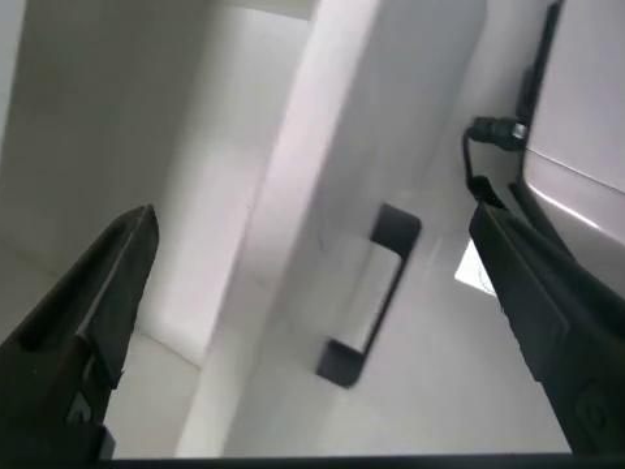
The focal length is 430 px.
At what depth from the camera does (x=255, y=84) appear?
306mm

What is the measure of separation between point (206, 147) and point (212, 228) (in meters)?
0.062

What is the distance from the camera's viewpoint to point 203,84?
315 mm

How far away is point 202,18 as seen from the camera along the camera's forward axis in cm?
30.8

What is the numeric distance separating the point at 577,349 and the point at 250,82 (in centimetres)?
27.7

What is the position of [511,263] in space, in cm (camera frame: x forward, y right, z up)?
(11.1, 5.0, -0.7)

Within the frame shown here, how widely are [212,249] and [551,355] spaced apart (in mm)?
264

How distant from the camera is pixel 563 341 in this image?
0.293ft

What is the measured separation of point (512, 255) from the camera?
0.361 ft

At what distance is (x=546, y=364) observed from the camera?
95 millimetres

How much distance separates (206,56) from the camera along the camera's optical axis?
12.22 inches

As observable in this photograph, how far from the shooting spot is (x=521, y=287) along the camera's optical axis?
0.105 meters

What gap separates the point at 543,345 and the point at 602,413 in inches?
0.73

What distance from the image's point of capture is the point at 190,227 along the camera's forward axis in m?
0.326

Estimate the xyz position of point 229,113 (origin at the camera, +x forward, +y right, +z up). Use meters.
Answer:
(0.312, -0.063, 0.090)

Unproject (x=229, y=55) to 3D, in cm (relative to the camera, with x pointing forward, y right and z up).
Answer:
(30.7, -6.2, 13.1)
